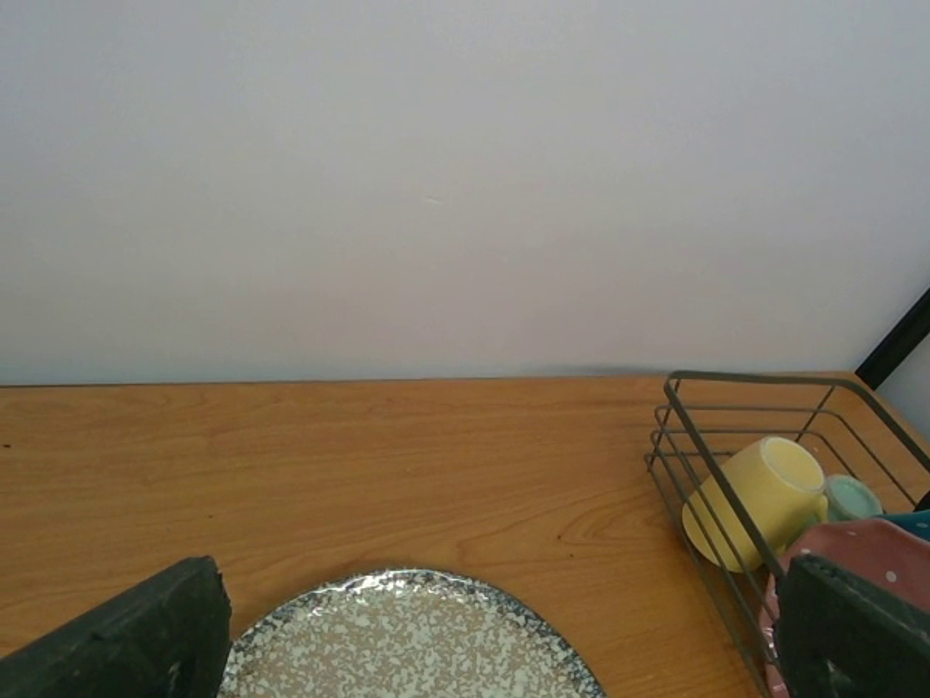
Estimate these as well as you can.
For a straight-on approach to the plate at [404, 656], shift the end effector 2.4 inches to the left and 10.4 inches down.
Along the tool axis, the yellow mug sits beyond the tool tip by 12.4 inches.
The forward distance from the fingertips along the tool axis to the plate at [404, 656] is 8.3 inches.
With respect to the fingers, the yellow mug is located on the right.
